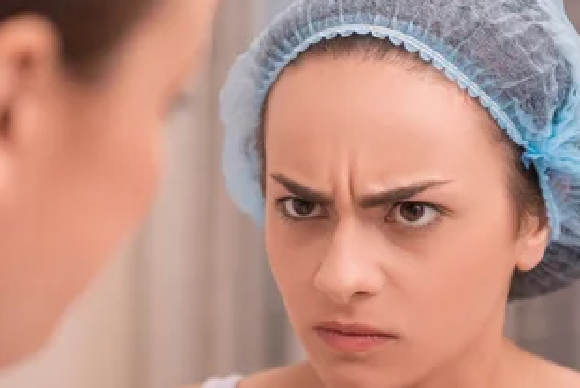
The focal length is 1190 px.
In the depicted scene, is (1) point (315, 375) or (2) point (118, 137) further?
(1) point (315, 375)

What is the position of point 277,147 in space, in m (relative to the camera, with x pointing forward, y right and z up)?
(1.04, -0.01, 0.04)

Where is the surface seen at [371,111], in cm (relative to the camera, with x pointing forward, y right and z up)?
(99, 7, 7)

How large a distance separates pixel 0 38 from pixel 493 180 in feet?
2.05

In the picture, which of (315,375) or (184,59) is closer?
(184,59)

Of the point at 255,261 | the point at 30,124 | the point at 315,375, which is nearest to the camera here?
the point at 30,124

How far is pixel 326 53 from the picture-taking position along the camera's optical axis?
103cm

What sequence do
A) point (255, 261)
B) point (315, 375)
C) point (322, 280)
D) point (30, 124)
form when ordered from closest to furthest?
point (30, 124) < point (322, 280) < point (315, 375) < point (255, 261)

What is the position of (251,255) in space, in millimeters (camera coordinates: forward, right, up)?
(1972, -63, -102)

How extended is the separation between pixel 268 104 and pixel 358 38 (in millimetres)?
107

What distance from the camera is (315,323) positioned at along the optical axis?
1.01 m

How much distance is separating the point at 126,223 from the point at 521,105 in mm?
533

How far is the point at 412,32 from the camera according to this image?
40.1 inches

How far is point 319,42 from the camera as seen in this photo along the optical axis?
1.04 metres

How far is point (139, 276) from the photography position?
201cm

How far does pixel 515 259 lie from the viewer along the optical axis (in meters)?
1.08

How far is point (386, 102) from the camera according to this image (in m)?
0.99

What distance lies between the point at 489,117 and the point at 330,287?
8.1 inches

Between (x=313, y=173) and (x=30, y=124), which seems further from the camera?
(x=313, y=173)

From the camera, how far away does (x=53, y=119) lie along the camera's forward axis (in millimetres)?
522

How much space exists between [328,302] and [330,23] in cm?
24

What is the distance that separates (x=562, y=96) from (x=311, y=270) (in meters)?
0.27

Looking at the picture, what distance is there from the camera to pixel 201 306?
200 cm
